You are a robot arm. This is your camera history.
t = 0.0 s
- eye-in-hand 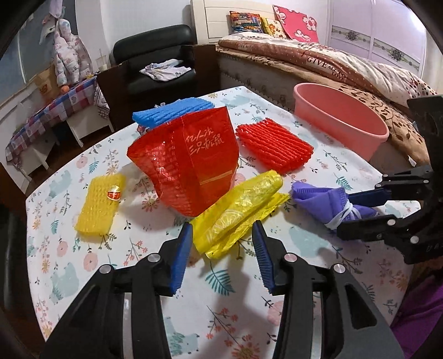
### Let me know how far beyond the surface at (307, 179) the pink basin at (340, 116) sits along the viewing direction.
16.0 cm

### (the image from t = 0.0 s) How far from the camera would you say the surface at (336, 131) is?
21.2 cm

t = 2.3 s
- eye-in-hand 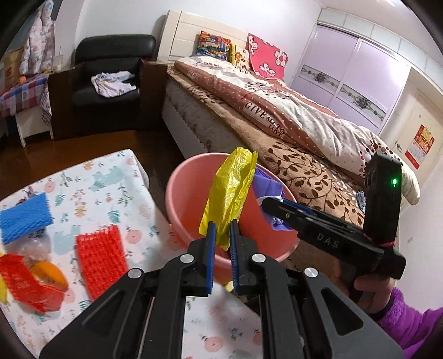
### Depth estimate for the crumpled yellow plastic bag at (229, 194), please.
13.9 cm

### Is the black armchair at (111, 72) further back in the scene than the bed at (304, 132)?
yep

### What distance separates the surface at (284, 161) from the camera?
45.4 cm

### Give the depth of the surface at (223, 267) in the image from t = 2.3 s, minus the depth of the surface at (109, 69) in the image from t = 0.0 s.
-61.2 cm

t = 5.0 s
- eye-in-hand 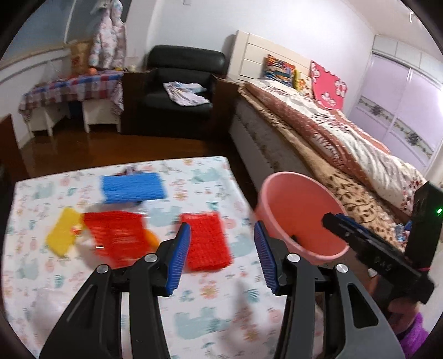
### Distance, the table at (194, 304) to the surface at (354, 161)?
63.9 cm

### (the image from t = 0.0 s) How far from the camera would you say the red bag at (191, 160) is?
12.6 cm

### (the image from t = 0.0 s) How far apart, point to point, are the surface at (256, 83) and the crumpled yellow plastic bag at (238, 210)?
92.3 cm

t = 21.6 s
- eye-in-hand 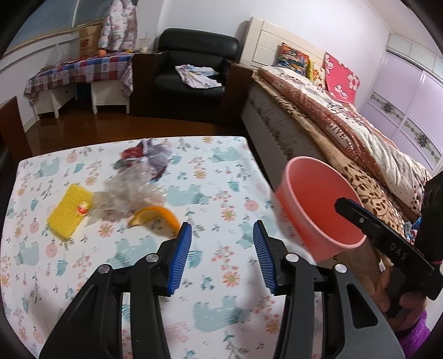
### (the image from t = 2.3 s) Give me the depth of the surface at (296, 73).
233.0 cm

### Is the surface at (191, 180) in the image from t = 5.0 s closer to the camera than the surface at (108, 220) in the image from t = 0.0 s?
nope

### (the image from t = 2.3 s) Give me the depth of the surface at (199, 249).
9.3 cm

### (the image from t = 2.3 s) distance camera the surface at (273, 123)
51.8 cm

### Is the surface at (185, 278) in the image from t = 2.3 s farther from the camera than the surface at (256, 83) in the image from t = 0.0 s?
nope

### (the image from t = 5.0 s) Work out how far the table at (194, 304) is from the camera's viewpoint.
16.9 cm

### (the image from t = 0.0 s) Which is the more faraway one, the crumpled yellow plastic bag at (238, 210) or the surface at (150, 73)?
the surface at (150, 73)

